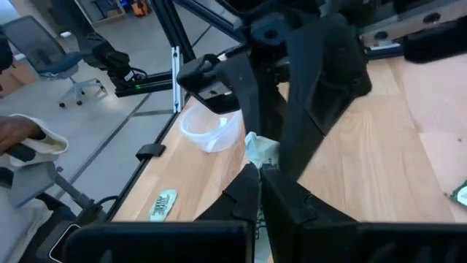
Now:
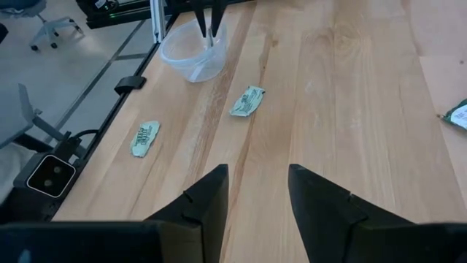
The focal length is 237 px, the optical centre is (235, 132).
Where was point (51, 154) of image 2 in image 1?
[74, 223]
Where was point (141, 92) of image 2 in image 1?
[161, 159]
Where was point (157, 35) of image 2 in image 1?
[176, 105]
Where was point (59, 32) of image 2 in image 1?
[85, 91]
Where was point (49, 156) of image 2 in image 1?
[73, 226]
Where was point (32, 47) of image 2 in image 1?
[60, 104]
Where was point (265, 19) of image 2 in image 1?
hidden
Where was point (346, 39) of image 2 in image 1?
[349, 114]
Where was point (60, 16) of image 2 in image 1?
[89, 78]
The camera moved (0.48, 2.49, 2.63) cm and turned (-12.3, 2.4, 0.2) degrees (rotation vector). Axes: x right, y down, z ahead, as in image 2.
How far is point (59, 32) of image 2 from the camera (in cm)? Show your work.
Match in image 1: (85, 91)
Lens distortion: small
Corrected for the turn = (85, 91) rotated by (12.3, -2.4, -0.2) degrees = (60, 34)
Parallax in y = 34 - 32 = 2 px, too small to triangulate
Estimated depth: about 326.9 cm
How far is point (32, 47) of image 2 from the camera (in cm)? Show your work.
Match in image 1: (60, 104)
Lens distortion: small
Corrected for the turn = (60, 104) rotated by (12.3, -2.4, -0.2) degrees = (34, 49)
Parallax in x = 34 - 32 = 2 px, too small to triangulate
Estimated depth: about 316.4 cm
